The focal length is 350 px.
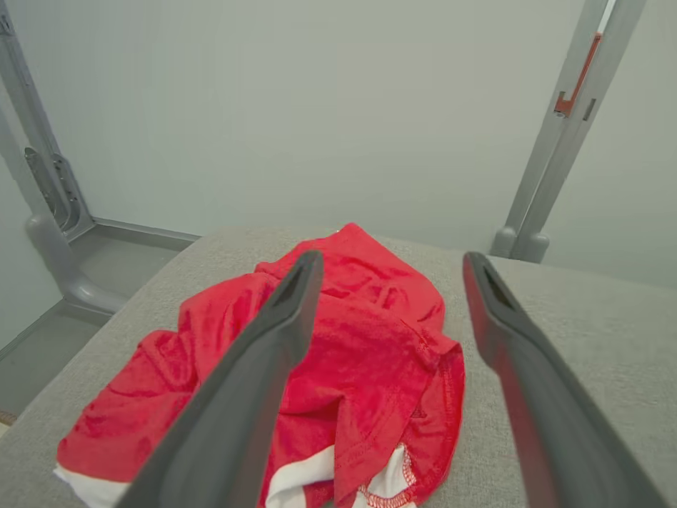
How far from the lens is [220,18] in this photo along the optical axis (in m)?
0.584

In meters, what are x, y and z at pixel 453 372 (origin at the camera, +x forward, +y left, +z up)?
(0.247, -0.084, -0.086)

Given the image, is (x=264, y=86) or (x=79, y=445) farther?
(x=264, y=86)

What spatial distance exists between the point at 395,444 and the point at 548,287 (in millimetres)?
242

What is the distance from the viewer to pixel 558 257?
0.666 m

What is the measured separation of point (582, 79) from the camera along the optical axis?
47.5 centimetres

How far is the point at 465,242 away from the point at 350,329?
53.8 centimetres

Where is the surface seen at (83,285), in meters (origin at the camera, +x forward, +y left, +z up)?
(0.739, 0.499, -0.061)

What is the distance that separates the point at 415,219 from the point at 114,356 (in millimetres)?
552

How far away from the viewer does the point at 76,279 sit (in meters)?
0.730

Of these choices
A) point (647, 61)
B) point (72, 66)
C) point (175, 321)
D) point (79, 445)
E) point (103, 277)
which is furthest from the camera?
point (103, 277)

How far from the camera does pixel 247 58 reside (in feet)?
2.002

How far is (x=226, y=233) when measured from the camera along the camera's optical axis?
43.8cm

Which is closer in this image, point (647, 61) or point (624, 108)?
point (647, 61)

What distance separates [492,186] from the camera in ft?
2.019

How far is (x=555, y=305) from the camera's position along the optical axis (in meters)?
0.317

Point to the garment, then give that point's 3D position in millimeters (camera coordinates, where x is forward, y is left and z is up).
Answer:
(368, 369), at (242, -22, -80)

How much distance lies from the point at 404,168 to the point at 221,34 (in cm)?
38.9
